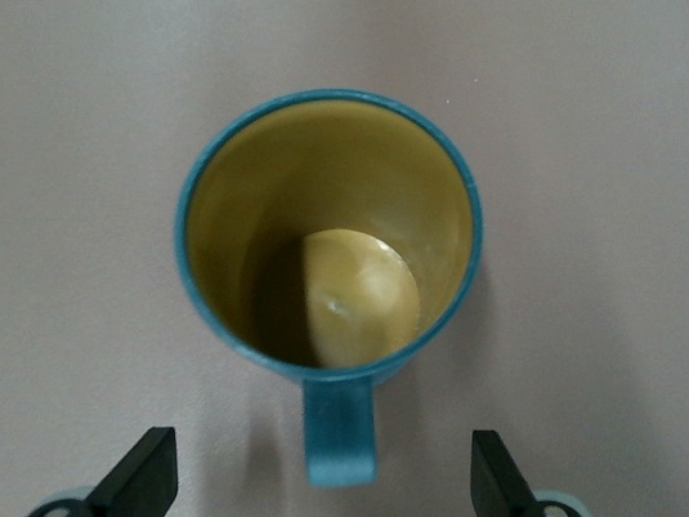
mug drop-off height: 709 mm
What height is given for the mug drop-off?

709 mm

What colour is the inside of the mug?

Mustard yellow

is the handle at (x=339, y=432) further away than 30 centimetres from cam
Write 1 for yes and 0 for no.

0

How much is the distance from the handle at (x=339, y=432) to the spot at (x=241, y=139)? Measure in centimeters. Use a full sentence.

Between the handle at (x=339, y=432) and the spot at (x=241, y=139), the distance is 9.3 centimetres.

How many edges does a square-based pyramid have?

Eight edges

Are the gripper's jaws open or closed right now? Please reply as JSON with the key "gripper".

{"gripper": "open"}

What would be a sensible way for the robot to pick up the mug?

Grip it gently by the handle and keep it upright as it lifts.

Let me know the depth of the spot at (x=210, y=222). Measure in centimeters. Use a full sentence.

From where the picture was taken, the spot at (x=210, y=222) is about 15.9 centimetres away.

